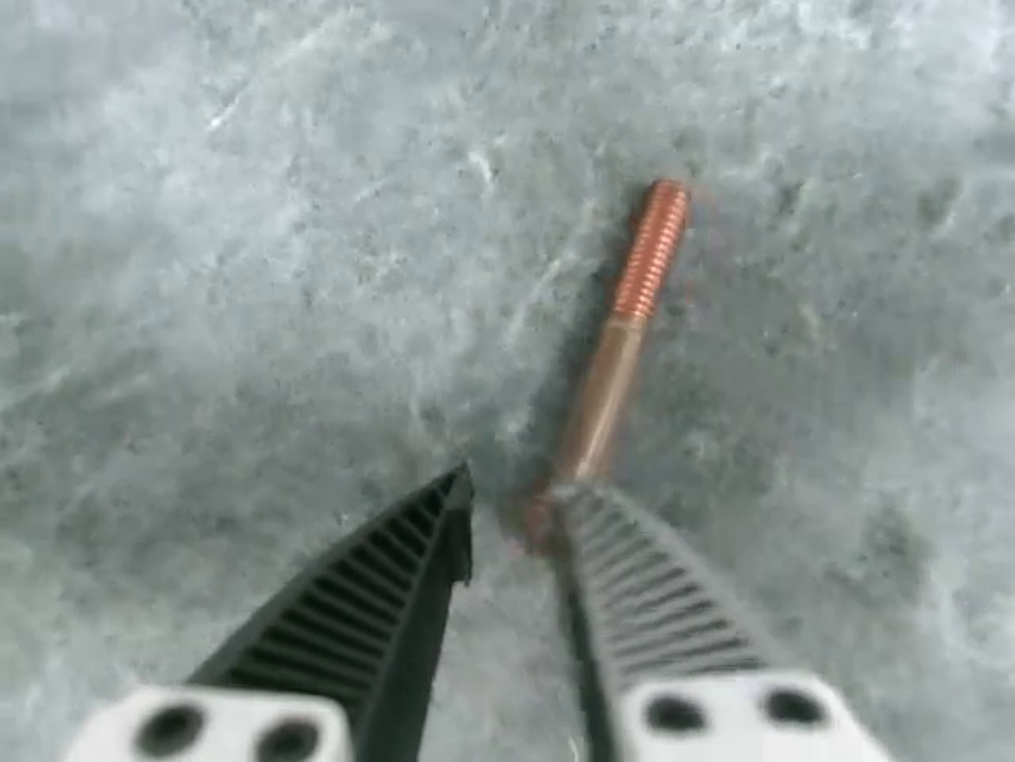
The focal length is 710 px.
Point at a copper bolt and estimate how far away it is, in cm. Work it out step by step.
Pixel: (582, 456)
Endpoints: (543, 547), (683, 186)
Size in pixels = √((683 − 543)² + (547 − 186)²) = 387 px
Real size ≈ 7.5 cm
Distance from the camera = focal length × real size / size in pixels = 710 × 7.5 / 387 = 13.8 cm
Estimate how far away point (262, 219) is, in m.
0.14
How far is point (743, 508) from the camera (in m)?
0.14
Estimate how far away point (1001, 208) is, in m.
0.14
